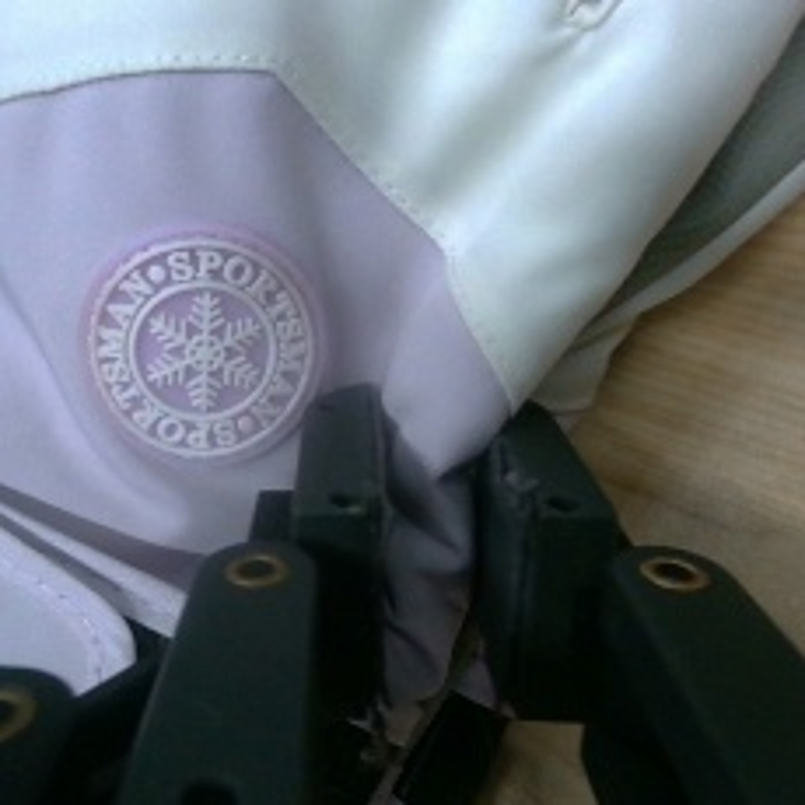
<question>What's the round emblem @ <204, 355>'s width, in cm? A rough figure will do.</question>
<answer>3 cm.</answer>
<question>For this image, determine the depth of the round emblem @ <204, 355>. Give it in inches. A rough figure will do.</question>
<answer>4 in.</answer>
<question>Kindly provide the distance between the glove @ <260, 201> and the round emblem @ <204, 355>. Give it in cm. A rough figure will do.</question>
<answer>2 cm.</answer>
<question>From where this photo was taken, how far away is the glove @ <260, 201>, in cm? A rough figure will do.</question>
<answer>9 cm.</answer>
